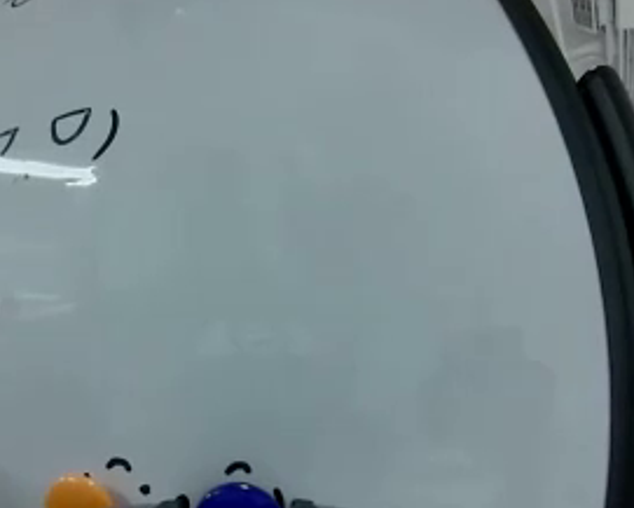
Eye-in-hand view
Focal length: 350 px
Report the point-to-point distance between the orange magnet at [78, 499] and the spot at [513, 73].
I get 24.1 centimetres.

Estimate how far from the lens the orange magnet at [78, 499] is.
Approximately 8.1 centimetres.

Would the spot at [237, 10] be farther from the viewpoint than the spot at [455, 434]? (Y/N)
Y

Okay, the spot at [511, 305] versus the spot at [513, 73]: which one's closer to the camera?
the spot at [511, 305]

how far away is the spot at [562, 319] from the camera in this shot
Maybe 11.7 centimetres.

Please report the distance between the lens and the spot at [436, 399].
The depth is 10.6 centimetres.

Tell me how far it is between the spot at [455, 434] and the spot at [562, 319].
Looks like 5.7 centimetres.

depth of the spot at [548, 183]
13.3 centimetres, roughly.

